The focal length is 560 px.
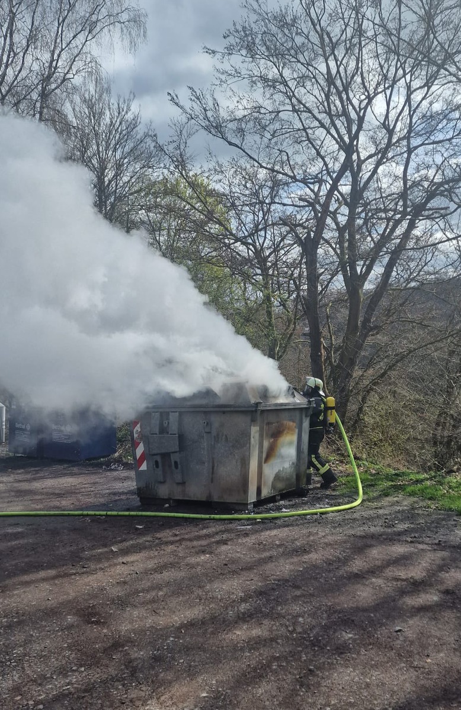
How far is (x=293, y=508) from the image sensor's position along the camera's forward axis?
731 cm

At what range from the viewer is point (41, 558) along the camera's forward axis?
539 centimetres

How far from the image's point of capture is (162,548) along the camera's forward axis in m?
5.66

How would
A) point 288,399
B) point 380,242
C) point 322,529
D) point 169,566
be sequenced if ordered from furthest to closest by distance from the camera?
point 380,242
point 288,399
point 322,529
point 169,566

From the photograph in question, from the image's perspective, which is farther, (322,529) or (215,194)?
(215,194)

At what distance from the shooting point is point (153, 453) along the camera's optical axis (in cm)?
732

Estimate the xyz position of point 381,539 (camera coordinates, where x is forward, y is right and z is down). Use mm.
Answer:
(5938, 1600, 1951)

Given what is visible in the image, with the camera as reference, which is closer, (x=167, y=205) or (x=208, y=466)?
(x=208, y=466)

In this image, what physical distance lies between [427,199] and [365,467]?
5704 mm

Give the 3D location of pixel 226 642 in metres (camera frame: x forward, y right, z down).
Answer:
(3.55, -0.02, 1.82)

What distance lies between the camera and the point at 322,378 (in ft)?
43.1

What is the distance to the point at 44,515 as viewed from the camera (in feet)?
23.7

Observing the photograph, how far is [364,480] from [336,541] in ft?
11.1

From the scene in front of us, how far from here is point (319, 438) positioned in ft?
27.7

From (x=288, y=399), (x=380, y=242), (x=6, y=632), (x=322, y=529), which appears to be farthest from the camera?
(x=380, y=242)

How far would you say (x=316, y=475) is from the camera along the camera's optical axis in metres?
9.73

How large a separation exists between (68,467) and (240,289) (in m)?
6.18

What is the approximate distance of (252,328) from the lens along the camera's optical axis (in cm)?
1516

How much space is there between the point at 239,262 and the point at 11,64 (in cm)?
752

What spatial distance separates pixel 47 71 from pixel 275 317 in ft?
28.8

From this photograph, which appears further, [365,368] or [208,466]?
[365,368]

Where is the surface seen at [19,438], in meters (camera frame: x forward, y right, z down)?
(13.95, -5.23, 2.08)

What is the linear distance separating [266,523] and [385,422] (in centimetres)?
577
